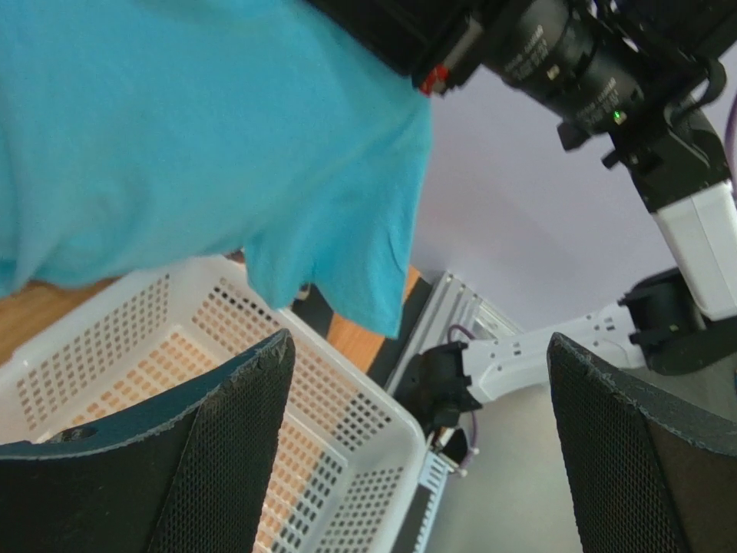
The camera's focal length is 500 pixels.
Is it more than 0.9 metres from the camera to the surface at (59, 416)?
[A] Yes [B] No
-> [B] No
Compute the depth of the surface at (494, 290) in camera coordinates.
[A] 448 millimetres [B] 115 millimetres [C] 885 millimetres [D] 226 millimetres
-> [C] 885 millimetres
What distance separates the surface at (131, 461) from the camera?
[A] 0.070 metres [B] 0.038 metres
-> [A] 0.070 metres
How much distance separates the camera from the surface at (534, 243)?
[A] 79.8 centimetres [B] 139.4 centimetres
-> [A] 79.8 centimetres
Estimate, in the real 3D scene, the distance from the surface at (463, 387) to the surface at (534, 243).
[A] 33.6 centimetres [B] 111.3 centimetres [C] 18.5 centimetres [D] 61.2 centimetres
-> [A] 33.6 centimetres
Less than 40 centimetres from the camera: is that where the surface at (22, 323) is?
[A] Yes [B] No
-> [B] No
